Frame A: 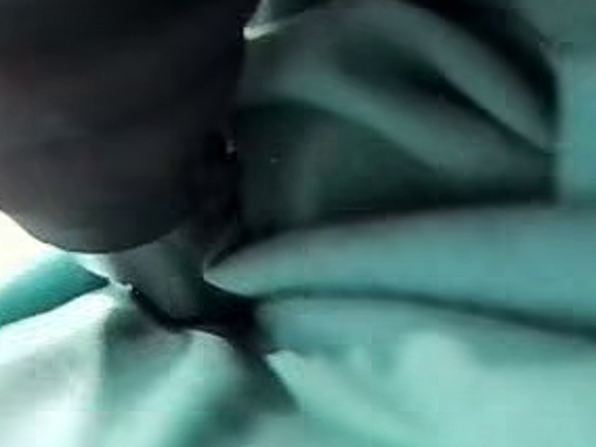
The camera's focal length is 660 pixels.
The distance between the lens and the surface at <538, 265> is 9.0cm.
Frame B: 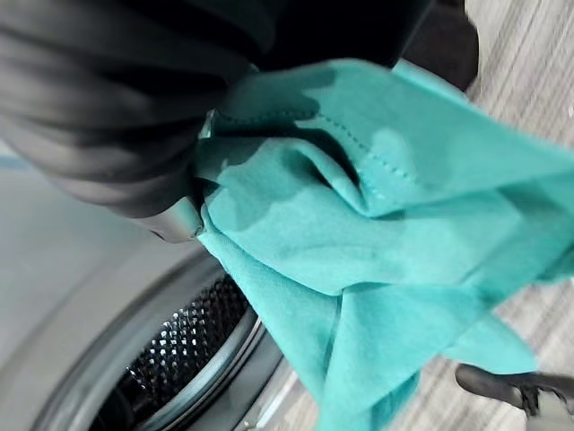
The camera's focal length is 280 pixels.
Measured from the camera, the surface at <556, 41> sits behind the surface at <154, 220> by 33.9cm.
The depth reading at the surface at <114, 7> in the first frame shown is 9.2cm.
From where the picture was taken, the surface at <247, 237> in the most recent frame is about 9.4cm away.
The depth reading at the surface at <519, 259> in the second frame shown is 7.2cm.
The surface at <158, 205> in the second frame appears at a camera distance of 8.2cm.
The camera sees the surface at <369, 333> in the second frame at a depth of 8.7cm.
